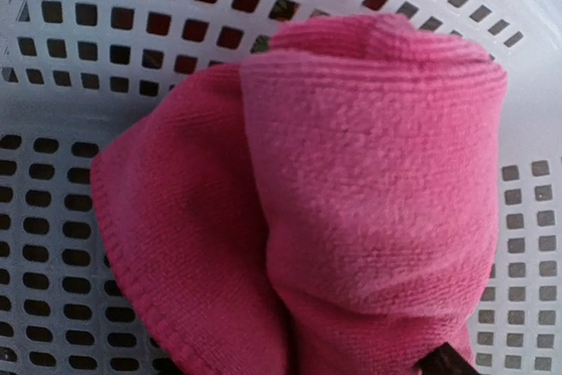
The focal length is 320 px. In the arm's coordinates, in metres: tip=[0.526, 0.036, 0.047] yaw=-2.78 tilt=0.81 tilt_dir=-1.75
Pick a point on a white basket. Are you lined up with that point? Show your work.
White basket: at (73, 340)
Going straight down, the gripper lands at: (318, 345)
Gap right in the image ≈ -0.081 m
Gap up in the image ≈ -0.007 m
Image right, in the arm's axes = (cos(yaw), sin(yaw)) = (cos(-2.78), sin(-2.78)) = (-0.935, -0.354)
Image up, in the arm's axes = (-sin(yaw), cos(yaw)) = (0.354, -0.935)
Move = gap right × image right + gap up × image up = -0.081 × (-0.935, -0.354) + (-0.007) × (0.354, -0.935) = (0.073, 0.035) m
New position = tip + move = (0.526, 0.036) + (0.073, 0.035) = (0.599, 0.071) m
Length of the move = √(0.073² + 0.035²) = 0.081 m
Lined up (within 0.02 m)? 0.081 ≥ 0.02, so no
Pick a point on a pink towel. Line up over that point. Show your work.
Pink towel: at (367, 153)
Going straight down, the gripper lands at: (318, 345)
Gap right in the image ≈ -0.018 m, after correcting for the viewing angle (in raw pixels, the point is right of the landing spot)
Gap up in the image ≈ 0.045 m
Image right, in the arm's axes = (cos(yaw), sin(yaw)) = (cos(-2.78), sin(-2.78)) = (-0.935, -0.354)
Image up, in the arm's axes = (-sin(yaw), cos(yaw)) = (0.354, -0.935)
Move = gap right × image right + gap up × image up = -0.018 × (-0.935, -0.354) + 0.045 × (0.354, -0.935) = (0.033, -0.036) m
New position = tip + move = (0.526, 0.036) + (0.033, -0.036) = (0.559, 0.000) m
Length of the move = √(0.033² + (-0.036)²) = 0.049 m
Already lined up (within 0.02 m)? 0.049 ≥ 0.02, so no
